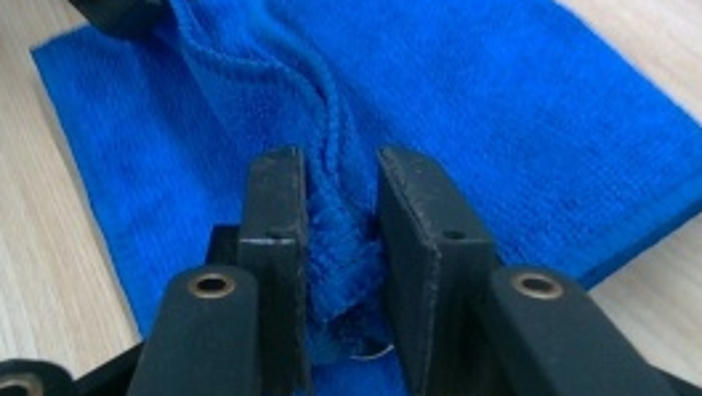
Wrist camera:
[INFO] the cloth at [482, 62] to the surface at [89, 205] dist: 4.8 inches
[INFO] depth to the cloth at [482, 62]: 6.5 inches
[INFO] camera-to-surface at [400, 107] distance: 6.4 inches
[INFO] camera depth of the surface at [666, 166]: 5.8 inches
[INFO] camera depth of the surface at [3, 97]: 7.2 inches
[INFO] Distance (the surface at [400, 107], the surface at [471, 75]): 0.9 inches
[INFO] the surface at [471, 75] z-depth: 6.5 inches
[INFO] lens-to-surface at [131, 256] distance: 5.8 inches
